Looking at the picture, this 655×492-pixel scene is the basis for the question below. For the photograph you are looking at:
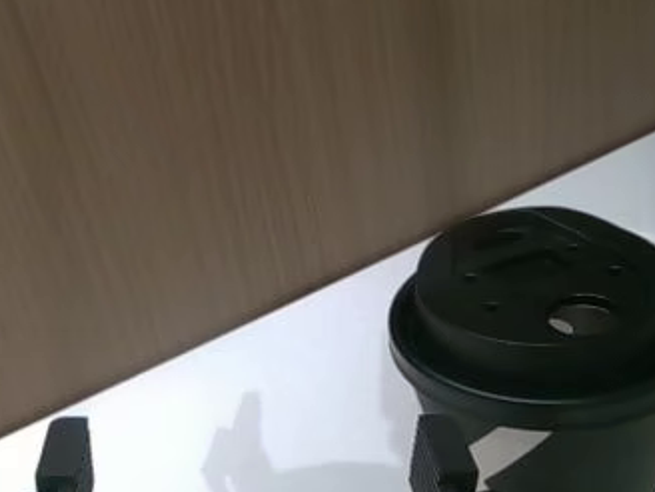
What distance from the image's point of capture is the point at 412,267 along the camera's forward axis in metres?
0.456

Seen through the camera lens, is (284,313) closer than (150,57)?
No

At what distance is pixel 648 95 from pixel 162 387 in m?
0.382

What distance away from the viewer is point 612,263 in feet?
0.785

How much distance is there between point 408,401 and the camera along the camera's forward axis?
1.170 ft

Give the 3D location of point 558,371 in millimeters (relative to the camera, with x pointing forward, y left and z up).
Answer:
(213, -59, -33)

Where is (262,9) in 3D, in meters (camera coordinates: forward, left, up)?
(0.377, 0.031, 0.112)

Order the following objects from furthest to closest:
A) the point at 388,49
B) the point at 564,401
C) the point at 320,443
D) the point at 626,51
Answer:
1. the point at 626,51
2. the point at 388,49
3. the point at 320,443
4. the point at 564,401

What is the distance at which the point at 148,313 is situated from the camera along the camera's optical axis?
1.308 ft

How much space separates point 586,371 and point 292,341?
0.214 m

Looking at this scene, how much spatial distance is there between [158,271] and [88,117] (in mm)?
88

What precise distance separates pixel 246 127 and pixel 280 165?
1.19 inches

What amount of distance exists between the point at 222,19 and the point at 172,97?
43 mm

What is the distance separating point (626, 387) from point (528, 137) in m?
0.322

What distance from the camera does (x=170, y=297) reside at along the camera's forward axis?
1.323 ft

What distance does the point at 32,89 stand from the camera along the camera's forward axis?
1.075 ft

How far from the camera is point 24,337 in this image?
1.191 feet

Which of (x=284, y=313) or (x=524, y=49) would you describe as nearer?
(x=284, y=313)

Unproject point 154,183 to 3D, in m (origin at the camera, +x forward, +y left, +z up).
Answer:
(0.376, 0.084, 0.031)

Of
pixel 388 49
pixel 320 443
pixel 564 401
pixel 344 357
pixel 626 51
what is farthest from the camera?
pixel 626 51

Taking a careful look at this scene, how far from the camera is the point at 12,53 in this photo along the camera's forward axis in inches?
12.51

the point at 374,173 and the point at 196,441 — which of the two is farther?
the point at 374,173

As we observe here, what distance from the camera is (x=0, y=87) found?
32.0 centimetres
